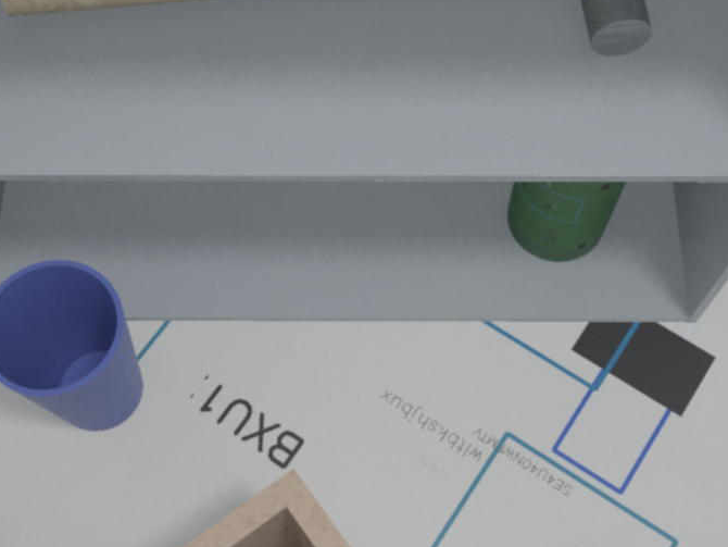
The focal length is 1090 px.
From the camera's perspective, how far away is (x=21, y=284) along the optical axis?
1.740 ft

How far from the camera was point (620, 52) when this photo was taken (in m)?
0.482

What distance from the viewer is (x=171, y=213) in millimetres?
643

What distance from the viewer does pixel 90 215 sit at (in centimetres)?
64.3

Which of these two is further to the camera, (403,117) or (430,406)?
(430,406)

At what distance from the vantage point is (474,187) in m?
0.648

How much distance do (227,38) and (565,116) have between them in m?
0.155

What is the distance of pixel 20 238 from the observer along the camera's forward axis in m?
0.638

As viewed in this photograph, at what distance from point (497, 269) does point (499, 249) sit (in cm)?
1.3

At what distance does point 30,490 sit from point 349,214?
0.234 m

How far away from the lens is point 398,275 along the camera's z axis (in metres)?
0.625

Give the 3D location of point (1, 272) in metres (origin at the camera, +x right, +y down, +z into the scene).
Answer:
(-0.209, -0.001, 0.629)

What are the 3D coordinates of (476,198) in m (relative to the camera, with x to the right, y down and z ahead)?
(0.067, -0.044, 0.645)

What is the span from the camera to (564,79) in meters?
0.480

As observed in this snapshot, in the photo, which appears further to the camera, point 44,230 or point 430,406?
point 44,230

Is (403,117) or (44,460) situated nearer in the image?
(403,117)

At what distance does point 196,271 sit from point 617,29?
0.923 feet
